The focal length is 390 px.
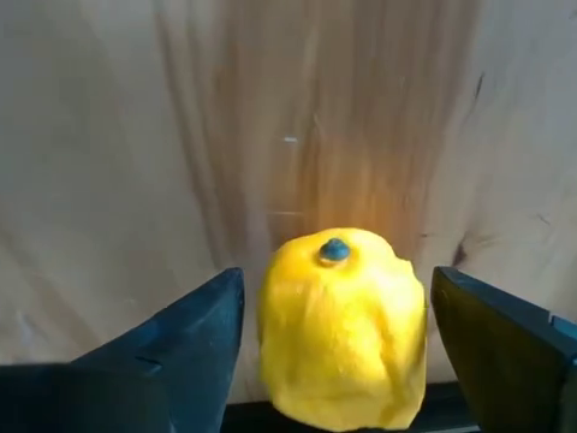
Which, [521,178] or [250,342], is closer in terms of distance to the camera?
[521,178]

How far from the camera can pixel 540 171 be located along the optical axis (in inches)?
4.15

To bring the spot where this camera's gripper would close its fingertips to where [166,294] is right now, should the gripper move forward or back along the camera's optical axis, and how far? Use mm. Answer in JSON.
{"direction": "forward", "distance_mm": 18}

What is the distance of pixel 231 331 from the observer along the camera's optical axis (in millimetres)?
91

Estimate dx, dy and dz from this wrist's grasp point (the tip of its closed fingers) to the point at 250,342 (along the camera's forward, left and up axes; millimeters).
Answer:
(41, 31, -29)

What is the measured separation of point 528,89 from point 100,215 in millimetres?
111

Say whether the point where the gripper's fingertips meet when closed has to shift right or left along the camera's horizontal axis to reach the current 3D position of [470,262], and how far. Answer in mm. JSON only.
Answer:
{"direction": "right", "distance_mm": 45}

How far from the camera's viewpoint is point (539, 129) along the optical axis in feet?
0.316

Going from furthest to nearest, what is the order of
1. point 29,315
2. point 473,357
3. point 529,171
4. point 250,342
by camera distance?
point 250,342
point 29,315
point 529,171
point 473,357

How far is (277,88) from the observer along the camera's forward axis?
0.281ft

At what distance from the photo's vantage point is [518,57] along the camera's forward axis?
3.31 inches

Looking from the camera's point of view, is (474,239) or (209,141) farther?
(474,239)

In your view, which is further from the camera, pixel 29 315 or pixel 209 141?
pixel 29 315

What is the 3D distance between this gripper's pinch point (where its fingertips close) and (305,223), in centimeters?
2.1

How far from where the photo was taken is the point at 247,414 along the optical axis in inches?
6.93

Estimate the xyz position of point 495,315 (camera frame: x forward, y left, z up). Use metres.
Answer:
(0.075, -0.041, -0.020)

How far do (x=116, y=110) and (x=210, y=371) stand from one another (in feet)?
0.192

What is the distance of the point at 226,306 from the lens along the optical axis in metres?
0.086

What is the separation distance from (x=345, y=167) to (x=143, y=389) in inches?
2.69

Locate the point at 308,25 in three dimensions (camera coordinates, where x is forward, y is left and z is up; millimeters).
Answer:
(78, -4, 38)

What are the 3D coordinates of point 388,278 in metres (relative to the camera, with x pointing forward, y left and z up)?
(0.089, -0.023, -0.014)

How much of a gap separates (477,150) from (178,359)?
86 mm

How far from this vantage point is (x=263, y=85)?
3.35 inches

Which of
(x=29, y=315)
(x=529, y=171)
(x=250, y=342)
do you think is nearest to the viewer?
(x=529, y=171)

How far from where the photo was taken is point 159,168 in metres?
0.097

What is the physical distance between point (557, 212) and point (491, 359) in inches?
2.57

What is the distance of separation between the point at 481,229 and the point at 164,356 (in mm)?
99
